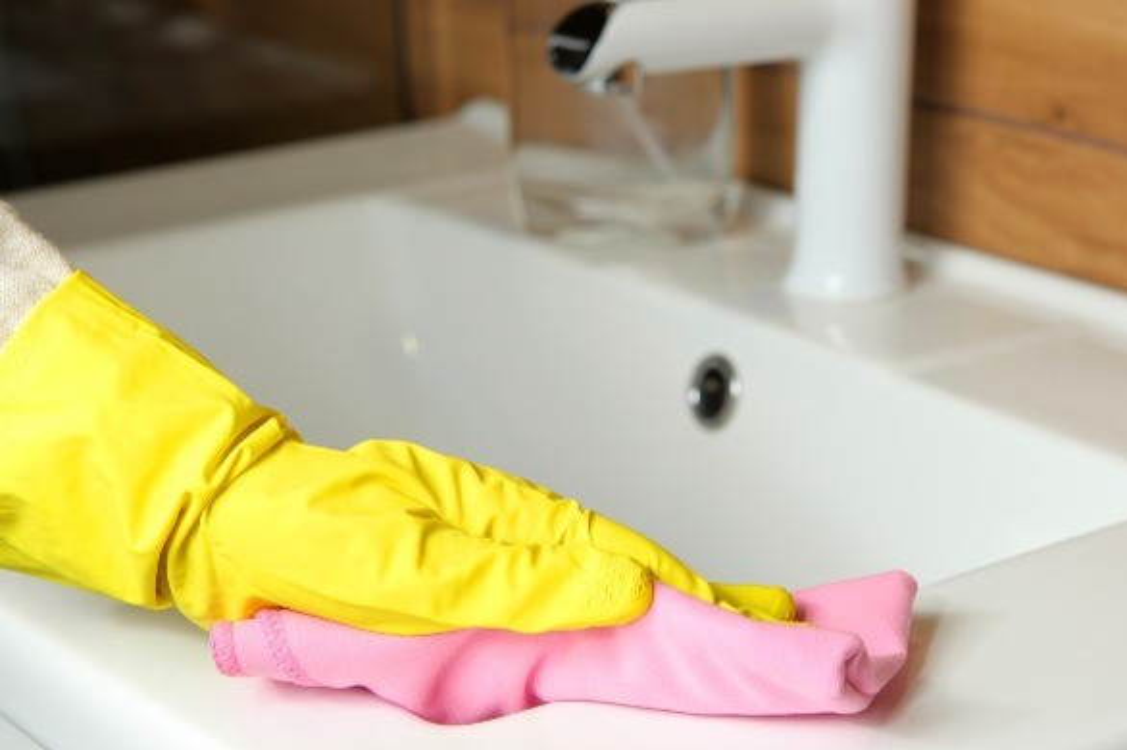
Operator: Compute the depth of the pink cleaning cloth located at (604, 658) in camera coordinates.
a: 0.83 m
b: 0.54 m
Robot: a
